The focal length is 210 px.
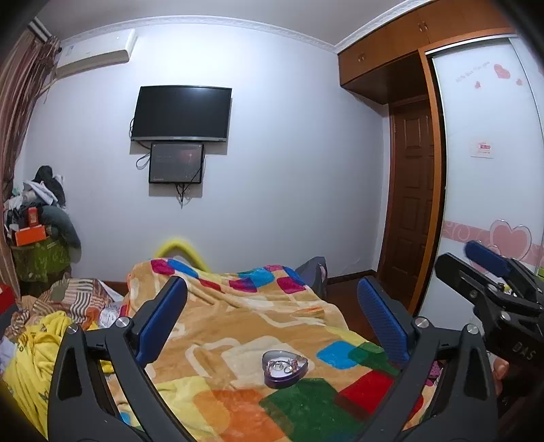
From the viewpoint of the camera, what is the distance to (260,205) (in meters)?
1.663

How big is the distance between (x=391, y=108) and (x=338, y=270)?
6.321 feet

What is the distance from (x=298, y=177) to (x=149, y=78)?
1.536m

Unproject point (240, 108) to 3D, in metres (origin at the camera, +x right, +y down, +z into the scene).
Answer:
(-0.252, -0.874, 1.474)

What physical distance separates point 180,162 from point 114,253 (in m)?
0.905

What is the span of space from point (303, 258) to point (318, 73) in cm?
179.5

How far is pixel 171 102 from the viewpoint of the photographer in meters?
1.220

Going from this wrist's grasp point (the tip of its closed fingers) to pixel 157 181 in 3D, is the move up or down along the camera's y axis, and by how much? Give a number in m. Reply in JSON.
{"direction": "up", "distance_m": 0.299}

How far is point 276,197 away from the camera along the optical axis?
169.9cm

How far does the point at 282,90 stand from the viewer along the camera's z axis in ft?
5.109

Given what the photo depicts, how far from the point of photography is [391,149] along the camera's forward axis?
1.939 meters

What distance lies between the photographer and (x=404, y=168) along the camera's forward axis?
1819 mm

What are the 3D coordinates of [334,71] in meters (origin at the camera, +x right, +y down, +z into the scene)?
(0.633, -1.508, 1.687)

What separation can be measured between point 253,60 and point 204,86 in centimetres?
52.5

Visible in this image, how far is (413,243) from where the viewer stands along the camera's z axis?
5.630 ft

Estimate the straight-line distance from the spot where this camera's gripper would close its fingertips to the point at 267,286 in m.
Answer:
0.834

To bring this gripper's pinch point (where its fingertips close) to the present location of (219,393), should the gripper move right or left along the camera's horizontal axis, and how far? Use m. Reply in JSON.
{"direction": "left", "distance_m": 0.097}

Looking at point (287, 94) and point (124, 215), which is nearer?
point (124, 215)

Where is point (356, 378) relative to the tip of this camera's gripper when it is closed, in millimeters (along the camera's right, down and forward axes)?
(179, 303, 190)

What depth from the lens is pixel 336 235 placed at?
1.982 metres

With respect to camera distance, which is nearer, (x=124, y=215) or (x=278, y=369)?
(x=278, y=369)

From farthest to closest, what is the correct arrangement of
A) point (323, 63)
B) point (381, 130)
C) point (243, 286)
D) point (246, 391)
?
1. point (381, 130)
2. point (323, 63)
3. point (243, 286)
4. point (246, 391)

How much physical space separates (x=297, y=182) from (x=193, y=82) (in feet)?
3.985

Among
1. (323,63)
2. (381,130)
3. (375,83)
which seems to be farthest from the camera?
(381,130)

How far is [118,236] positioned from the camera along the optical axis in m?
1.299

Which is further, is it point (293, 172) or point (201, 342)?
point (293, 172)

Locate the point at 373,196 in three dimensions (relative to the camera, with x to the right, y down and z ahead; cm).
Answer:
(109.8, -24.5, 208.5)
